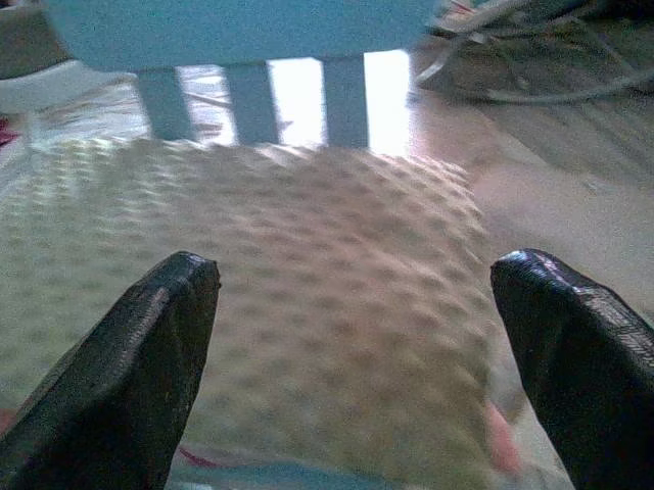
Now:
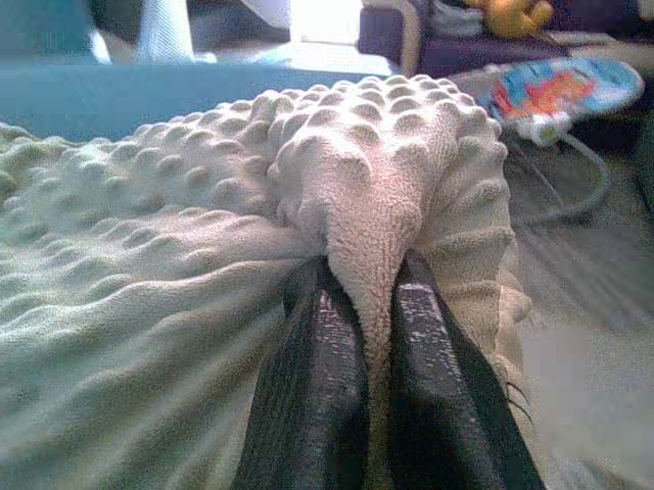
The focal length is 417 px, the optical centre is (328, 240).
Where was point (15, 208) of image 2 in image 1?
out of view
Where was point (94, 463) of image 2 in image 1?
out of view
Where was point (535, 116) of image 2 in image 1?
out of view
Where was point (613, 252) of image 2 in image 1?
out of view
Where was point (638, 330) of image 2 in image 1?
out of view
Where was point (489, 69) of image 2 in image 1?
out of view
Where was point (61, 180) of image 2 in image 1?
out of view
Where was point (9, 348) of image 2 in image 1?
out of view
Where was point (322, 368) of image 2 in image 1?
moved
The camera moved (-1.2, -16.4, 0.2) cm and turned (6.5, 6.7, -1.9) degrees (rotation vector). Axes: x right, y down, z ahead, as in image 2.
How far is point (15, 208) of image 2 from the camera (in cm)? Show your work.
Match in image 1: out of view, so can't triangulate
Depth ≈ 16.0 cm
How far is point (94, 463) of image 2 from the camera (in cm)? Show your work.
Match in image 1: out of view, so can't triangulate
Depth ≈ 7.5 cm
